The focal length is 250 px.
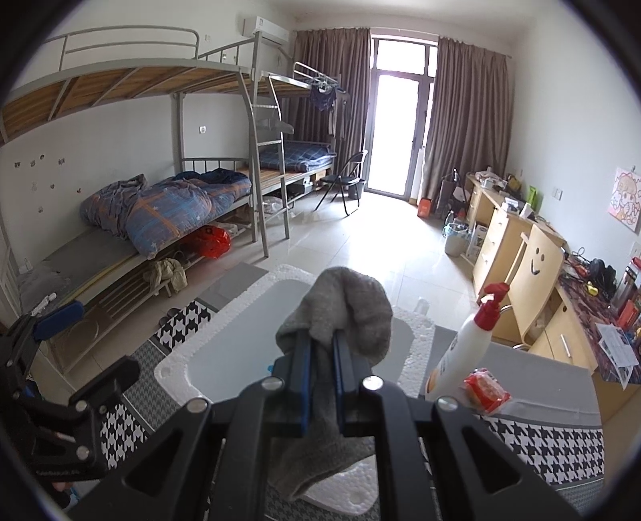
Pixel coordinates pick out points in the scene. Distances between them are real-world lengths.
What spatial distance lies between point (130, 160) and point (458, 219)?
341.5cm

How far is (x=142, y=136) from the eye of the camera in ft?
4.957

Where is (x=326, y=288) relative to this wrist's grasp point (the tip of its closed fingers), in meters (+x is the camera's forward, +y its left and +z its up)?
(0.001, -0.002, 0.028)

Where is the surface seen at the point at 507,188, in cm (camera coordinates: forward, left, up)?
(197.8, -202.3, 91.5)

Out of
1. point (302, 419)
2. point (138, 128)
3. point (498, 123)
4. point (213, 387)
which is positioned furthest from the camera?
point (498, 123)

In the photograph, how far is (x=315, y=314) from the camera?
0.386 ft

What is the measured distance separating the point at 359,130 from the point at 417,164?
98.9cm

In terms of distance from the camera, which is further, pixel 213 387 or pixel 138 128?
pixel 138 128

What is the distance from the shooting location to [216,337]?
18.2cm

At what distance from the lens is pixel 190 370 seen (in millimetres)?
155

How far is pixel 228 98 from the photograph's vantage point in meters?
2.251

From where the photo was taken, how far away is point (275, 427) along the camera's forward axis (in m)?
0.061

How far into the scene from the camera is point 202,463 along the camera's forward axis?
1.77 inches

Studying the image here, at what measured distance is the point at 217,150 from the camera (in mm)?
2465

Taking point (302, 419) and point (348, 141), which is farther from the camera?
point (348, 141)

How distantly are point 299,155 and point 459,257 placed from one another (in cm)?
231.6

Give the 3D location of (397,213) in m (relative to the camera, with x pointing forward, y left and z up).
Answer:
(3.067, -1.010, 0.789)

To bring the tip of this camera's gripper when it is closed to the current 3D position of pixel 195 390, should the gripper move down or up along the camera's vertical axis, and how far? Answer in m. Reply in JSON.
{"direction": "down", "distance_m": 0.043}

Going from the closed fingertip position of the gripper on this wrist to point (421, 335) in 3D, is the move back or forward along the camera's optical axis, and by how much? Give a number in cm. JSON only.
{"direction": "forward", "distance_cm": 6.4}

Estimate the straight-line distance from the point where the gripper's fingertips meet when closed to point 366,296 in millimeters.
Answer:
33

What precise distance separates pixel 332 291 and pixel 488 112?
381.7cm

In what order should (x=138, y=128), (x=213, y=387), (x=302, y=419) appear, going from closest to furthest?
(x=302, y=419) → (x=213, y=387) → (x=138, y=128)

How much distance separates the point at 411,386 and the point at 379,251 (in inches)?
83.53

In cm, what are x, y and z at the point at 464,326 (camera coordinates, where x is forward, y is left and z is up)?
(24.2, -16.4, -6.0)

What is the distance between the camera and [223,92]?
2.109 m

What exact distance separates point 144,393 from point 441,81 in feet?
12.961

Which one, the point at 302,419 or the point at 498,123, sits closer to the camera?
the point at 302,419
